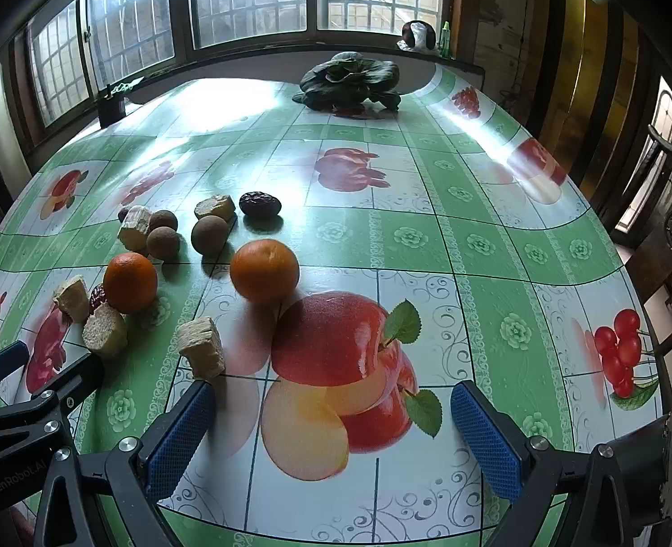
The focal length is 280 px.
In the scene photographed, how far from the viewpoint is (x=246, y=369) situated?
0.115 m

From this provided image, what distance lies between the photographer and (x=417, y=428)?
9.8 centimetres

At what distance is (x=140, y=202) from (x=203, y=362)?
209mm

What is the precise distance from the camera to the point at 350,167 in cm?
24.2

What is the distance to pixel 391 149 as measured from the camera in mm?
277

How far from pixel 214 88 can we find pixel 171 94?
0.086 m

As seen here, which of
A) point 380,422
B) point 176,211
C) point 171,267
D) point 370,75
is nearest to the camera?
point 380,422

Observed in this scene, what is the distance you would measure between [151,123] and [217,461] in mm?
480

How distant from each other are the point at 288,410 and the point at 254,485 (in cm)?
3.6

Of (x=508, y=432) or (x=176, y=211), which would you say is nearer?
(x=508, y=432)

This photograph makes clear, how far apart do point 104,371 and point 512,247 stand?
0.279m

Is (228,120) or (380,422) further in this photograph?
(228,120)

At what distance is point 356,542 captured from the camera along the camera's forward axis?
0.217 ft

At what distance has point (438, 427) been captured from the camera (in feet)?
0.322

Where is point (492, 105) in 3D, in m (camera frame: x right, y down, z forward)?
(0.208, -0.233, 0.277)

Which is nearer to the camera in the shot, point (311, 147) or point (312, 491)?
point (312, 491)

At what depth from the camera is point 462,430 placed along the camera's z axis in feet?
0.295

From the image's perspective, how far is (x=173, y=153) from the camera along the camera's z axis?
29.3cm

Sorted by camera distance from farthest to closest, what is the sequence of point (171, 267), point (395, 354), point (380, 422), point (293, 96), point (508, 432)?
point (293, 96) > point (171, 267) > point (395, 354) > point (380, 422) > point (508, 432)

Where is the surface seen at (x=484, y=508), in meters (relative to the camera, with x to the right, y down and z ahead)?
(0.064, 0.094, 0.070)

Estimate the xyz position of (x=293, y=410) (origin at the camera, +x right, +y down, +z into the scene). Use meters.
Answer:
(-0.018, 0.056, 0.104)

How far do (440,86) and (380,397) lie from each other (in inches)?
20.95

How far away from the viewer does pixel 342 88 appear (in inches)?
14.30
